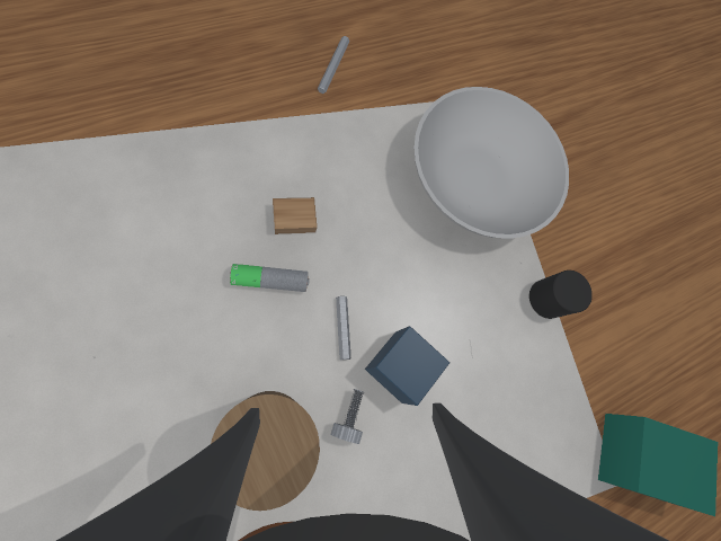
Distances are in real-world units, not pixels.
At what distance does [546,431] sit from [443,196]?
7.38 inches

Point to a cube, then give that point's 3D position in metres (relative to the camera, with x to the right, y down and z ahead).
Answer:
(408, 366), at (0.029, 0.059, 0.260)

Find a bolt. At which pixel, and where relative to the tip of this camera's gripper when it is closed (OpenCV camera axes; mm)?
(349,422), offset (-2, 45, 117)

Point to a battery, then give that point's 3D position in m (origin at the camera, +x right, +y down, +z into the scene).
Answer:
[268, 277], at (-0.060, 0.005, 0.278)

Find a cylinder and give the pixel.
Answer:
[275, 450]

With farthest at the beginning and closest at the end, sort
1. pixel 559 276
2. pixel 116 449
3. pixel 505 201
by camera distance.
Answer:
pixel 505 201, pixel 559 276, pixel 116 449

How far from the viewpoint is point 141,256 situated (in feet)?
0.916

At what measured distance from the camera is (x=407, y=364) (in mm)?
261

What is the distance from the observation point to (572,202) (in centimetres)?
35.9

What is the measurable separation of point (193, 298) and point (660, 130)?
1.441 ft

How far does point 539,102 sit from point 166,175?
1.048 feet

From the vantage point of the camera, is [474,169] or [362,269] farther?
[474,169]

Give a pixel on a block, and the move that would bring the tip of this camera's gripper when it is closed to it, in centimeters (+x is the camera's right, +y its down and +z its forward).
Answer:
(294,215), offset (-4.1, -8.8, 14.4)

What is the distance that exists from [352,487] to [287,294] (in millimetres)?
131

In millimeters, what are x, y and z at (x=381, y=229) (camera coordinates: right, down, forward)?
(16, -31, 318)

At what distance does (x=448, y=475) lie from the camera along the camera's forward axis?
0.926ft

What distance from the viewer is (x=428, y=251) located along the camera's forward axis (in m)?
0.321

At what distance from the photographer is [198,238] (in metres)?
0.289

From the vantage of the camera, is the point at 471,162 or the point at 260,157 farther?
the point at 471,162

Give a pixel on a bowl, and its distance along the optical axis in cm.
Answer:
(491, 162), 34.7 cm

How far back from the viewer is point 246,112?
1.053ft

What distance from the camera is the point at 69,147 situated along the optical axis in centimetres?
28.8

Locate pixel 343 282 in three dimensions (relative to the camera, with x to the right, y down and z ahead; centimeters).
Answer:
(-1.2, 0.8, 30.1)
